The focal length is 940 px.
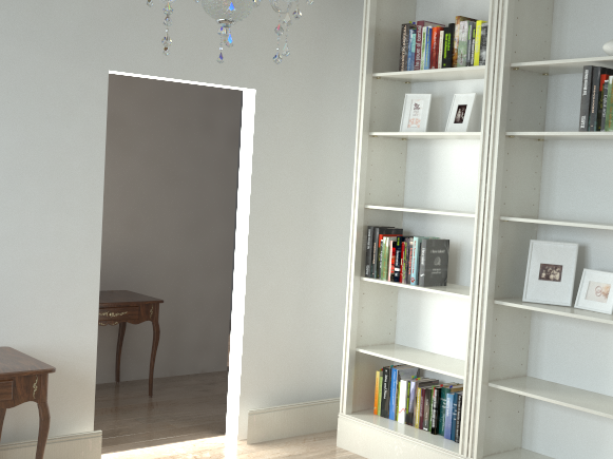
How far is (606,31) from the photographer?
14.6ft

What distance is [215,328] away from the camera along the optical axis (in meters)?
7.17

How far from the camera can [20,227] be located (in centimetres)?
447

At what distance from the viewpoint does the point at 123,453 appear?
5009 millimetres

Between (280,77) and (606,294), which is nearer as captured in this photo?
(606,294)

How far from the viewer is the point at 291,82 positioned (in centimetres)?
541

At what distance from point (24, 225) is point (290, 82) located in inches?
69.4

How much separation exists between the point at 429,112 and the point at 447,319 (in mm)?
1179

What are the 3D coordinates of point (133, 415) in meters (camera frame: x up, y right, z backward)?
(-1.15, -1.07, -5.79)

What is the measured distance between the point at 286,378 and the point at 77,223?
1.64 meters

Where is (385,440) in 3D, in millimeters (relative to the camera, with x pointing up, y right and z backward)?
(-1140, 428, -5035)

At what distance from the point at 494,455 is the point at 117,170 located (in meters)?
3.33

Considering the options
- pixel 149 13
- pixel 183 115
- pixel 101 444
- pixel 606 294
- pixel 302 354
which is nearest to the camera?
pixel 606 294

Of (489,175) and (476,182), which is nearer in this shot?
(489,175)

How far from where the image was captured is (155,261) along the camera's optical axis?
680 centimetres

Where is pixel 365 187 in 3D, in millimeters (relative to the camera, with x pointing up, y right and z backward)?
(237, 333, -5265)

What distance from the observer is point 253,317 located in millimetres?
5370

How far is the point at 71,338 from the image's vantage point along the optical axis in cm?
467

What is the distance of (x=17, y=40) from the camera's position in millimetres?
4391

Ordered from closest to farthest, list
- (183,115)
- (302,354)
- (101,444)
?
(101,444)
(302,354)
(183,115)

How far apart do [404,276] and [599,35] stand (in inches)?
62.6

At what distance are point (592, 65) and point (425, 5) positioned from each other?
1485 mm
